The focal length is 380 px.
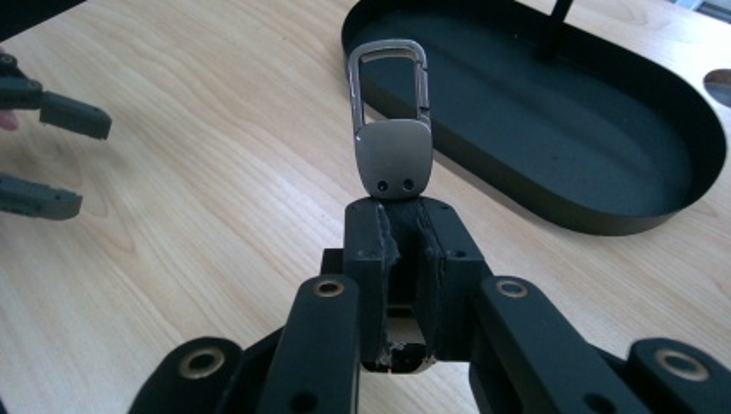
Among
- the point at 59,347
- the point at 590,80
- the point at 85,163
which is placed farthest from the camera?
the point at 590,80

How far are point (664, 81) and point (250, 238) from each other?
0.325m

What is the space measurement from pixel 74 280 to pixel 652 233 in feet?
1.259

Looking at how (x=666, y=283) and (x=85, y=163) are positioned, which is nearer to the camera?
(x=666, y=283)

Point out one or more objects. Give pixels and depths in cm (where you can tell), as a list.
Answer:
- metal keyring clip (392, 130)
- black oval tray (602, 111): 29.7 cm

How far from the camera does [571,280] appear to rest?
0.235 meters

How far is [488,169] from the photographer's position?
26.0cm

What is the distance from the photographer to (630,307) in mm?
226

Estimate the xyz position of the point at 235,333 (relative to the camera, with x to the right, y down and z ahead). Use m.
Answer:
(-0.078, 0.076, 0.225)

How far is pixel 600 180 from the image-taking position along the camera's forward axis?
0.267 m

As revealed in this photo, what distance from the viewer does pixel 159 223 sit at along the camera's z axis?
263 mm

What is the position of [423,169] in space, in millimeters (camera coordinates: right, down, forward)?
(17, -11, 109)

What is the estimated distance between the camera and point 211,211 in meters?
0.266

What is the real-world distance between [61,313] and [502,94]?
0.353 metres

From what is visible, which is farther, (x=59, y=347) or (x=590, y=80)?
(x=590, y=80)

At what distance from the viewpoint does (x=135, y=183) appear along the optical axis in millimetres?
280

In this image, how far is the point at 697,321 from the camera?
0.221 m

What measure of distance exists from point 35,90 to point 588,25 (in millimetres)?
453
